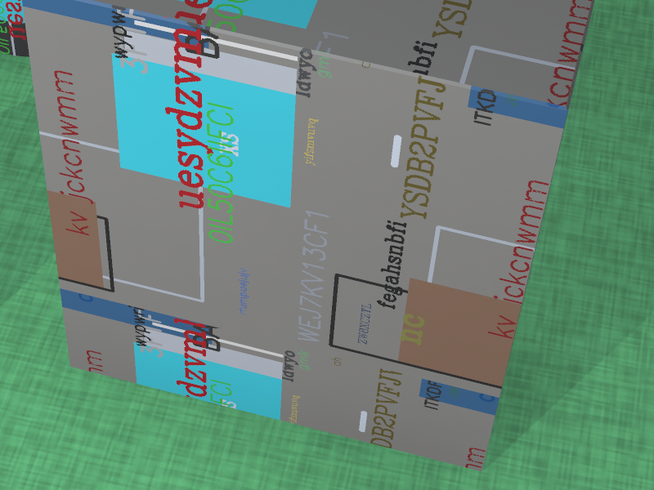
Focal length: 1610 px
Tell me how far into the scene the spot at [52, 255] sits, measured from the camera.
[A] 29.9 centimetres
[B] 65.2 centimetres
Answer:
B
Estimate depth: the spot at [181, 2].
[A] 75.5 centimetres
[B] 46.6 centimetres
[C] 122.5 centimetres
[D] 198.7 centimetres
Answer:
B
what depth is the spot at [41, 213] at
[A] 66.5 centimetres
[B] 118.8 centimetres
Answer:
A
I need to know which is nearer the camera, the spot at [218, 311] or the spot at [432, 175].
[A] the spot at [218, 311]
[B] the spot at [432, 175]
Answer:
B
